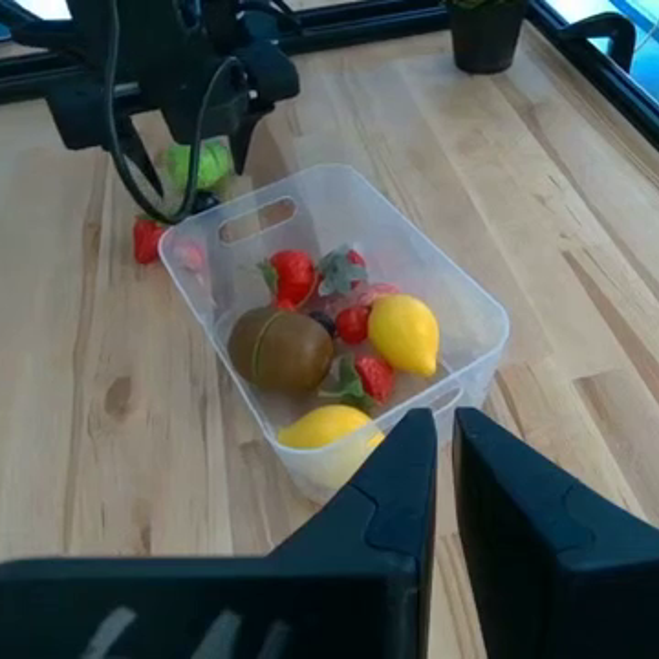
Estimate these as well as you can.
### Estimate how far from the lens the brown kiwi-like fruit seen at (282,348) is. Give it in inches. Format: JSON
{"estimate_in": 13.9}

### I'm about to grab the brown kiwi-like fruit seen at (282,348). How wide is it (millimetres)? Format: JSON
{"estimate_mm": 67}

